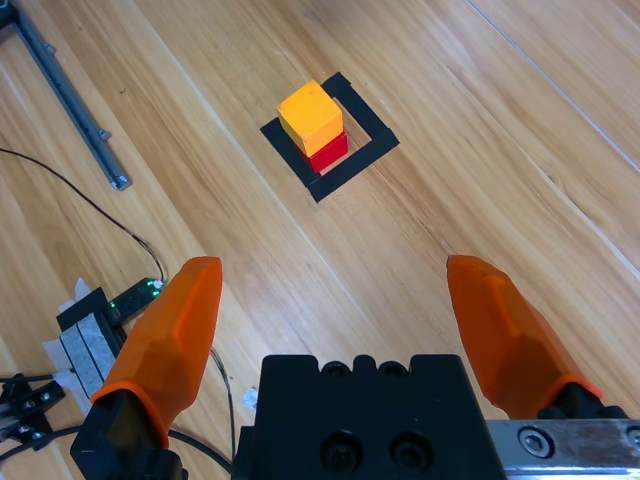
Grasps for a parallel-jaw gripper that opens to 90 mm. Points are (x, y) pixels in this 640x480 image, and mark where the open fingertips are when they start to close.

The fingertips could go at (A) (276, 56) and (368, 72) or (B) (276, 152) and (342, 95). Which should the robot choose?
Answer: B

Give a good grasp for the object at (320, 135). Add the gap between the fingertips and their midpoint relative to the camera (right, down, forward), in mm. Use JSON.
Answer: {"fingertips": [[284, 149], [341, 106]], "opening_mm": 63, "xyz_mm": [-6, -107, 349]}

